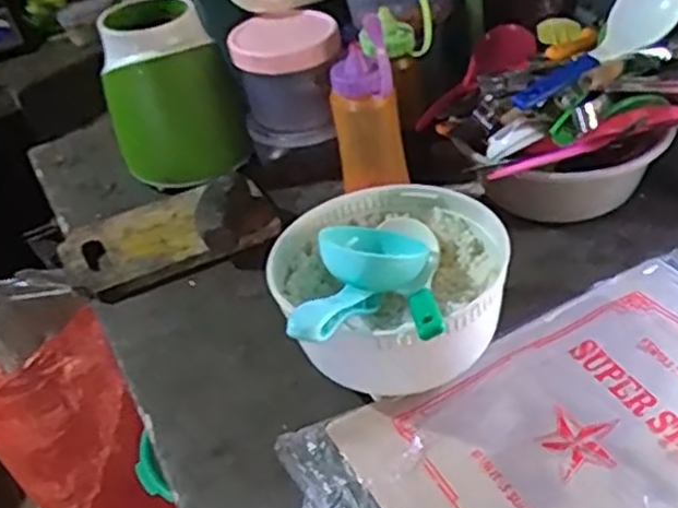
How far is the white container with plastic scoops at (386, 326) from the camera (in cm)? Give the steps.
Edges: (266, 281), (507, 281)
Physical size ≈ 21.1 cm
Size in pixels = 507 - 266 = 241 px
Focal length ≈ 740 px
Depth = focal length * physical size / size in pixels = 740 * 21.1 / 241 = 64.8 cm
